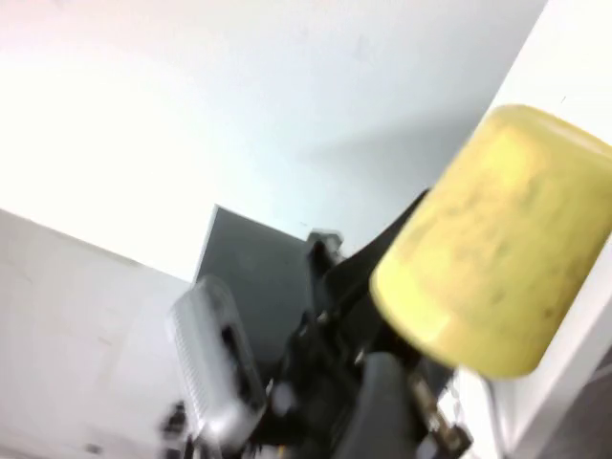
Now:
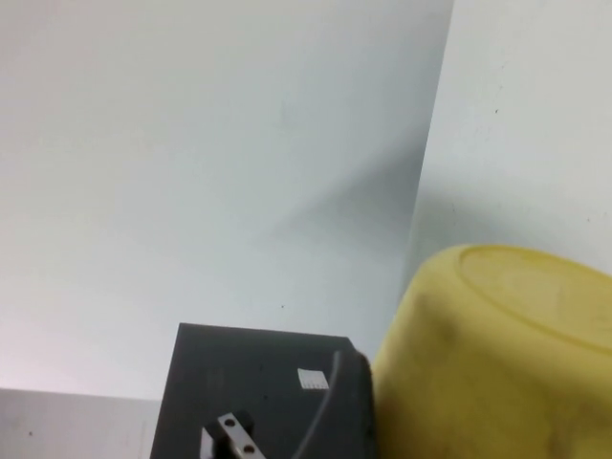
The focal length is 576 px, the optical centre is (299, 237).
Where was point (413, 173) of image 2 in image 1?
[463, 136]
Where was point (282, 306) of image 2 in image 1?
[307, 228]
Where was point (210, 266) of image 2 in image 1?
[253, 173]
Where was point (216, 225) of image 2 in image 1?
[268, 136]
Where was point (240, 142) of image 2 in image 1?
[311, 64]
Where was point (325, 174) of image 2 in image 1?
[382, 115]
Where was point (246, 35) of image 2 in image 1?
out of view
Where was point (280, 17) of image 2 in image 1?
out of view
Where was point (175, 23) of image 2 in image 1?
out of view
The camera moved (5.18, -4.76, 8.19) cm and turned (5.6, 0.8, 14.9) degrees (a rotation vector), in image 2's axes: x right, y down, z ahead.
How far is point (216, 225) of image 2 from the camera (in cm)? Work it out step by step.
Match in image 1: (268, 136)
Lens distortion: small
Corrected for the turn = (268, 136) rotated by (-5.6, -0.8, -14.9) degrees = (243, 205)
Parallax in x = 243 - 216 = 27 px
Pixels from centre = 243 - 299 = -56 px
Depth = (focal length × move right - pixels from centre × move ahead) / parallax = (576 × 5.18 - (-56) × 8.19) / 27 = (2983.68 - (-458.64)) / 27 = 3442.32 / 27 = 127.5 cm
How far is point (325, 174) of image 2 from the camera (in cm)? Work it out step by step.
Match in image 1: (382, 115)
Lens distortion: small
Corrected for the turn = (382, 115) rotated by (-5.6, -0.8, -14.9) degrees = (346, 157)
Parallax in x = 346 - 325 = 21 px
Pixels from centre = 346 - 299 = 47 px
Depth = (focal length × move right - pixels from centre × move ahead) / parallax = (576 × 5.18 - 47 × 8.19) / 21 = (2983.68 - 384.93) / 21 = 2598.75 / 21 = 123.8 cm
